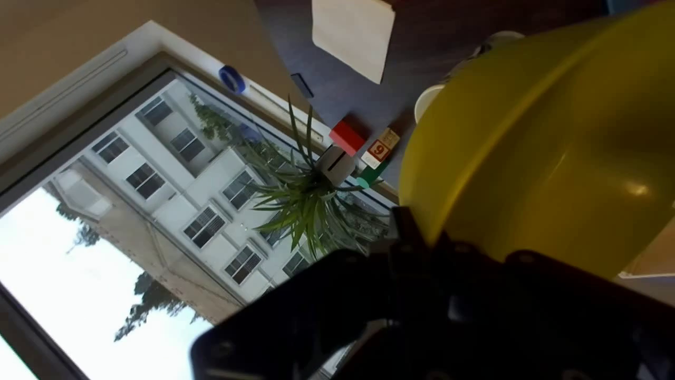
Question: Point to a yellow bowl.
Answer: column 528, row 148

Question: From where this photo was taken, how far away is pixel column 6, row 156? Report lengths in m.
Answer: 1.20 meters

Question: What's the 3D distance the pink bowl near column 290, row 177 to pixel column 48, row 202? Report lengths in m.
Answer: no pink bowl in view

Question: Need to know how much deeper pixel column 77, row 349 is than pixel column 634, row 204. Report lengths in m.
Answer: 1.12 meters

